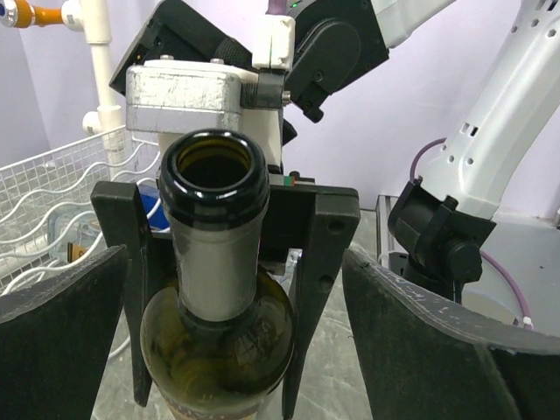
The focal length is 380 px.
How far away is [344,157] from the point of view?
27.10 inches

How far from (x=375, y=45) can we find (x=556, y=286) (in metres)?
0.445

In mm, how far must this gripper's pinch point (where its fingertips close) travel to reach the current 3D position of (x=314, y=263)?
52

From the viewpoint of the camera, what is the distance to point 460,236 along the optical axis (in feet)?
1.194

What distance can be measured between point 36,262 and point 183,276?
0.463 meters

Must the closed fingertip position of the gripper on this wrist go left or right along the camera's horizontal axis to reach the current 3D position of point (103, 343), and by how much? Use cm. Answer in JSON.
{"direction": "left", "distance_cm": 4.0}

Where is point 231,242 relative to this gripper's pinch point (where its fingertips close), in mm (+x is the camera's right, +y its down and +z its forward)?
(5, -9, -45)

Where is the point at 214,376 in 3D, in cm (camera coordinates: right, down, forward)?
(-2.8, 7.0, 15.7)

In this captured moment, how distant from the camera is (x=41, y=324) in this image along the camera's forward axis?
8.3 cm

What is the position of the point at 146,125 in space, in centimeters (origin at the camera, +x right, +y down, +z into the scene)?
(-4.9, -3.1, 13.4)

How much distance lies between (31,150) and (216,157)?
83.4 cm

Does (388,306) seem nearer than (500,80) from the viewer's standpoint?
Yes

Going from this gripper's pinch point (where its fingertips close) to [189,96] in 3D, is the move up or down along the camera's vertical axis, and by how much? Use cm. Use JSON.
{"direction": "up", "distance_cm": 5.8}

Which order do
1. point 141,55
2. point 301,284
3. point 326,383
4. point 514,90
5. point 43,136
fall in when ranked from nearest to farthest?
point 301,284 < point 141,55 < point 514,90 < point 326,383 < point 43,136

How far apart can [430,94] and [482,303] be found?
0.331 metres

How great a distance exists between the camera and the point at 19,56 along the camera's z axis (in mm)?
700

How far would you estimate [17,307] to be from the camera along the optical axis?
0.080 meters

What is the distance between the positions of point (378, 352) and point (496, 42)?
610 millimetres

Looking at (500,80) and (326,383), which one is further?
(326,383)

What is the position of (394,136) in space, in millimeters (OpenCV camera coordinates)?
(192, -124, 659)

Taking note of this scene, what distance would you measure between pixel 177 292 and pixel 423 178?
0.971 ft

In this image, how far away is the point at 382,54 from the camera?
0.835 ft

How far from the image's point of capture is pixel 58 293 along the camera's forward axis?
91mm

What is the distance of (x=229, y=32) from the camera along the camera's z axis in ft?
2.035

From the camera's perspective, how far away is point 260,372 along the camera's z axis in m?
0.162

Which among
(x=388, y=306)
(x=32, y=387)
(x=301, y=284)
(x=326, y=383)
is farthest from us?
(x=326, y=383)

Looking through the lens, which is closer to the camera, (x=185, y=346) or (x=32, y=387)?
(x=32, y=387)
